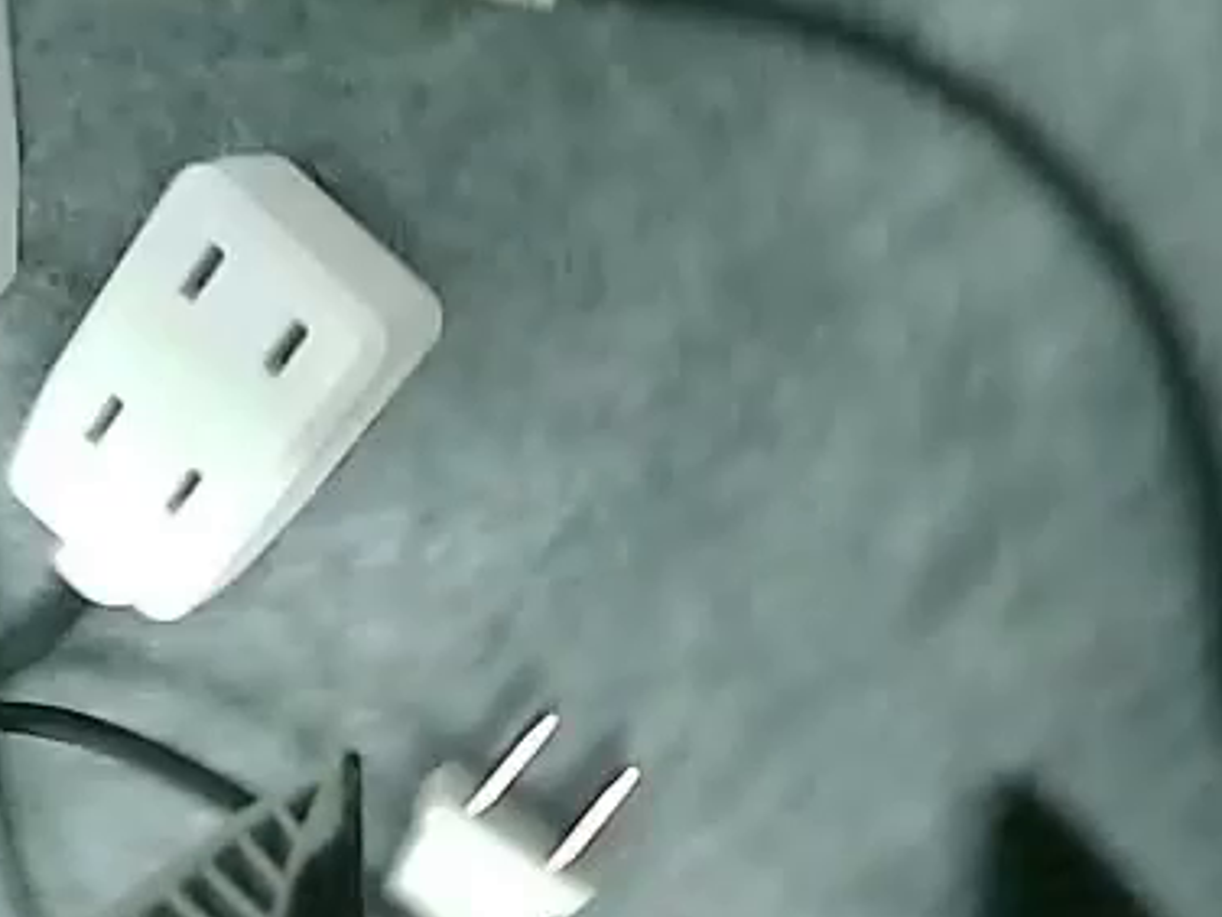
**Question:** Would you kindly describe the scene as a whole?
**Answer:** A white block with four slots lies on a mottled grey surface, with a dark cord running from one end. A white plug with two metal prongs is near the bottom edge, close to a dark ribbed gripper finger. A dark cable curves along the top and right side, and another dark, blurry shape sits at the lower right.

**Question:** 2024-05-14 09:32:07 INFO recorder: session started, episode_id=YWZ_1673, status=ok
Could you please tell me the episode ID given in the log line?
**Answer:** The episode ID in the log line is YWZ_1673.

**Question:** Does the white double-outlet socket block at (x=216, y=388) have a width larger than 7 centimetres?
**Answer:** no

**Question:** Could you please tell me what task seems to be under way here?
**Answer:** The gripper seems to be getting a plug ready to go into an outlet block.

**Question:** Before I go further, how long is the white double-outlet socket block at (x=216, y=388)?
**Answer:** ~5.1 centimetres

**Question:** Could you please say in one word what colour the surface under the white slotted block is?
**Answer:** Grey

